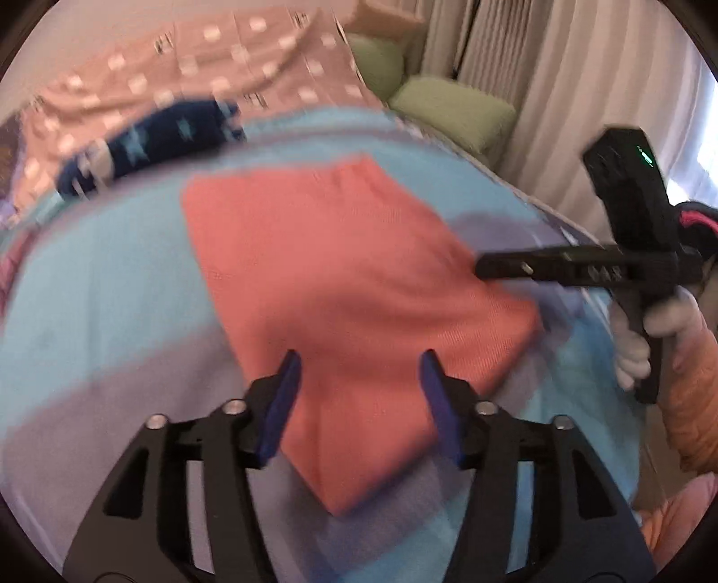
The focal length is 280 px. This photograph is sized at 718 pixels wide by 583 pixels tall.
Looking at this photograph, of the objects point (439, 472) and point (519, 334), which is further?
point (519, 334)

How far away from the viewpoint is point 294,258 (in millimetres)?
184

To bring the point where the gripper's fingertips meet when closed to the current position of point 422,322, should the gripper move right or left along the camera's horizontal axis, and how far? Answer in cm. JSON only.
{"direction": "right", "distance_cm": 3.9}

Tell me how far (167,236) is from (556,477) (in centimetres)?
28.8

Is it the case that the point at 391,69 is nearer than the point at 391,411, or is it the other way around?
the point at 391,411

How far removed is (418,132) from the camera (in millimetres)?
641

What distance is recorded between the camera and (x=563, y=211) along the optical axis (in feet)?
3.087

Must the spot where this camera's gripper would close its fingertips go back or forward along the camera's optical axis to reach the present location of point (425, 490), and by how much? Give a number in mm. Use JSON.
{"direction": "back", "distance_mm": 24}

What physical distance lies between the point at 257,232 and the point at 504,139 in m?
1.246

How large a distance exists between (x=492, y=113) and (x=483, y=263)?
3.206ft

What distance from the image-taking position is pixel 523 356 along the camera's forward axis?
0.166 meters

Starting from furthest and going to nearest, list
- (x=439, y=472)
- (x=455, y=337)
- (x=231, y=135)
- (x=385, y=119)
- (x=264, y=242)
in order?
(x=385, y=119)
(x=231, y=135)
(x=264, y=242)
(x=455, y=337)
(x=439, y=472)

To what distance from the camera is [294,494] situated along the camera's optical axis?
98 mm

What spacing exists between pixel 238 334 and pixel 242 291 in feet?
0.102

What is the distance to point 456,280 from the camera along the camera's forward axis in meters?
0.191

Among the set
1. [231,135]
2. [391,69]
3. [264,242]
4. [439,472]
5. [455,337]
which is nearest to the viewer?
[439,472]

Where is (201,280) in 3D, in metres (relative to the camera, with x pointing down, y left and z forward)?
(-0.003, 0.113, 0.174)

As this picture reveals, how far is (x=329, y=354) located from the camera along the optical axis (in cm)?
14.4

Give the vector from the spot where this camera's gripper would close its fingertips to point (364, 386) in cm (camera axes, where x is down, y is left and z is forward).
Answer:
(1.8, -0.3, 0.5)

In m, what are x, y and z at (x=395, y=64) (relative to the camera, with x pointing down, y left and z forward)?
(-1.116, -0.183, 1.064)

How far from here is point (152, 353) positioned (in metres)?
0.130

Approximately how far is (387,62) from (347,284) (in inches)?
55.10

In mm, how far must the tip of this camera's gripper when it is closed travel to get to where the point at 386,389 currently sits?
25

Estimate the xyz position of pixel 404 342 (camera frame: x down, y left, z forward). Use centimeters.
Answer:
(3.4, -2.6, 15.6)

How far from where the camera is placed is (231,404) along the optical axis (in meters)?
0.073

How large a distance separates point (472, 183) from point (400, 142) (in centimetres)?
16.8

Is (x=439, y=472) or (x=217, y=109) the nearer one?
(x=439, y=472)
